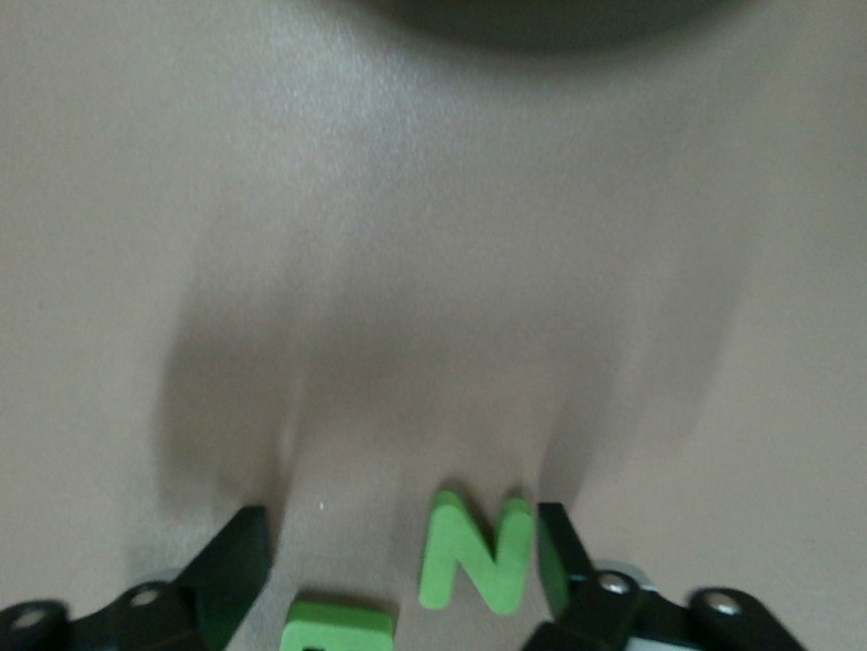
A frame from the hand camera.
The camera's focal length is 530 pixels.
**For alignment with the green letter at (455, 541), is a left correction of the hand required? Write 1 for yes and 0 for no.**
0

